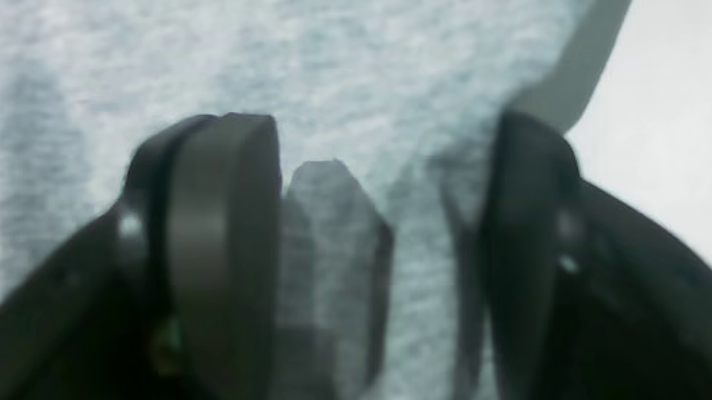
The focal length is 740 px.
the grey T-shirt near x=309, y=19 depth from viewpoint: 123 mm
range to pixel x=406, y=349: 106 mm
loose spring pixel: no loose spring in view
